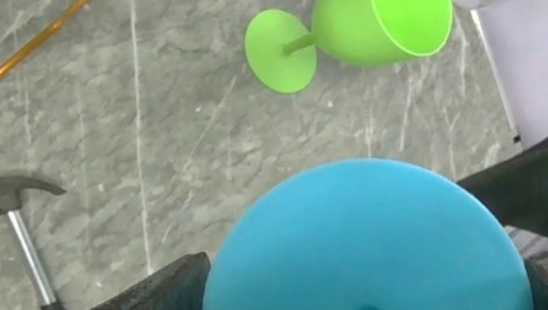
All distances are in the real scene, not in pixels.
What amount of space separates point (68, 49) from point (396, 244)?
1.302 feet

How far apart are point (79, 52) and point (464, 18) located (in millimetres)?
447

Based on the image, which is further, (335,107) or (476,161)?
(476,161)

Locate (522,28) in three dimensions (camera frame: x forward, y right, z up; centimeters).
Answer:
(74.6, 30.8, 15.9)

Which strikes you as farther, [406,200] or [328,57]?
[328,57]

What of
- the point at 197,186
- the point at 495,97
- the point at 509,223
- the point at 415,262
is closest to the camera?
the point at 415,262

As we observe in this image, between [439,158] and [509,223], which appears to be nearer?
[509,223]

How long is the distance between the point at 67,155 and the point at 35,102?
0.133ft

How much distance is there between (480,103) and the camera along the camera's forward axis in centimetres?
72.8

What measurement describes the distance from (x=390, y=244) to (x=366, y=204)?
10 mm

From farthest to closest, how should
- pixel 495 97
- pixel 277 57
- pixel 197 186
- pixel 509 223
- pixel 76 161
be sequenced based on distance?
1. pixel 495 97
2. pixel 277 57
3. pixel 197 186
4. pixel 76 161
5. pixel 509 223

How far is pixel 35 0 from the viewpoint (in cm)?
47.2

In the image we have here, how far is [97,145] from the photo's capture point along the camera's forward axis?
1.578 feet

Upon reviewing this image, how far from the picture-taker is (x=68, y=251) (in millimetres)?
461

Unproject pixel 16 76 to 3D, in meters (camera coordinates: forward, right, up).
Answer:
(0.460, -0.167, 0.051)

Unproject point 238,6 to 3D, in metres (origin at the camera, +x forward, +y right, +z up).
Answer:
(0.560, -0.027, 0.126)

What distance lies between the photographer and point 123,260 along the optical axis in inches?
18.87

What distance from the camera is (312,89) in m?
0.59

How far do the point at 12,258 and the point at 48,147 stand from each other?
7.8 centimetres

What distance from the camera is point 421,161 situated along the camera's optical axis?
0.66m

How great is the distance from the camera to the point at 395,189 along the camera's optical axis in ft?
0.44

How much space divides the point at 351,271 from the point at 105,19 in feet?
1.33

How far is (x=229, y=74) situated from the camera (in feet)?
1.79
